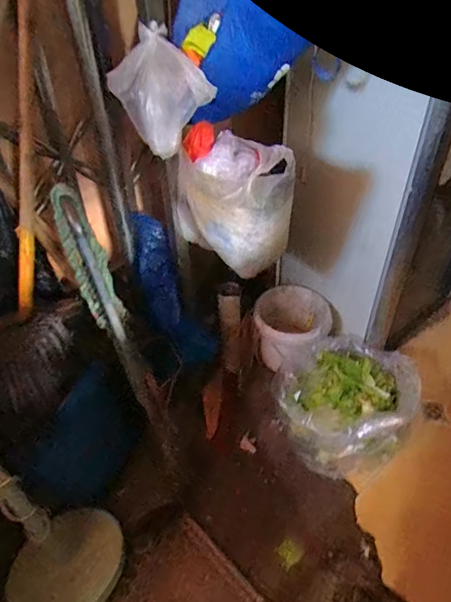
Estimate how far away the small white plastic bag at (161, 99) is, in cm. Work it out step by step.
Endpoints: (138, 23), (207, 104)
Physical size ~ 22.0 cm
Apparent size = sqrt((207 - 138)**2 + (104 - 23)**2) = 106 px
Focal length ~ 430 px
Distance = focal length * physical size / apparent size = 430 * 22.0 / 106 = 89.2 cm
